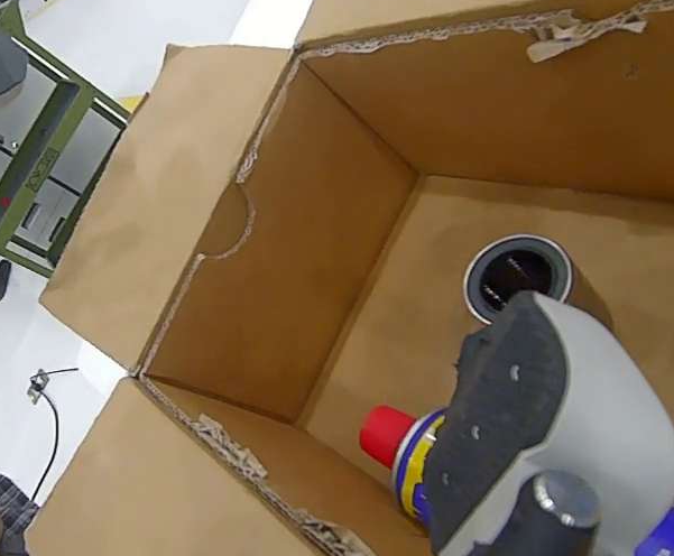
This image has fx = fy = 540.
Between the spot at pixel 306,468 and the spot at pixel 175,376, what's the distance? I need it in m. Approximately 0.10 m.
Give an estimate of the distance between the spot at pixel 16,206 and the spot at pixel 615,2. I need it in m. Estimated: 1.78 m.
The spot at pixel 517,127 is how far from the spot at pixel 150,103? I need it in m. ~0.25 m
